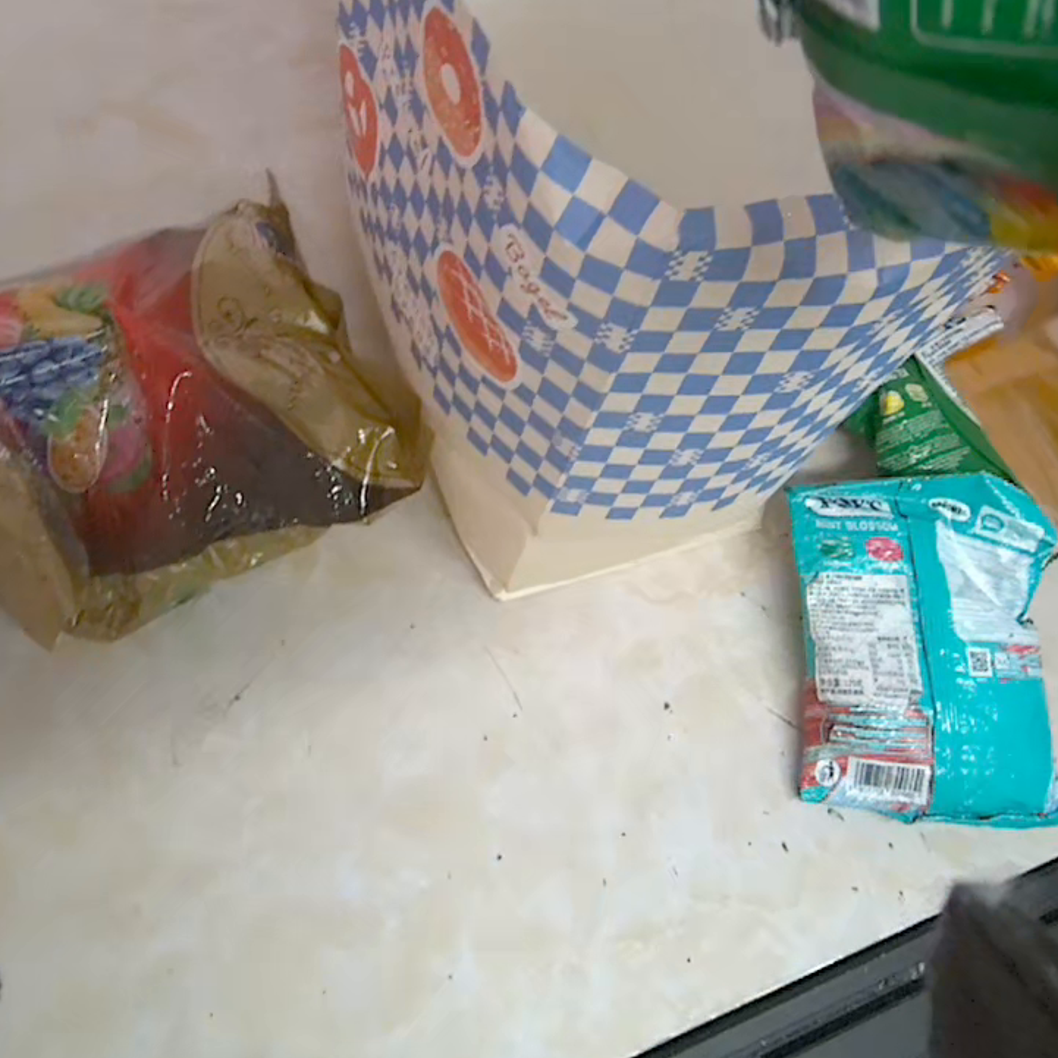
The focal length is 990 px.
Query: How far should the jaws open to grab the teal packet at (922, 559) (metres)?
Result: about 0.119 m
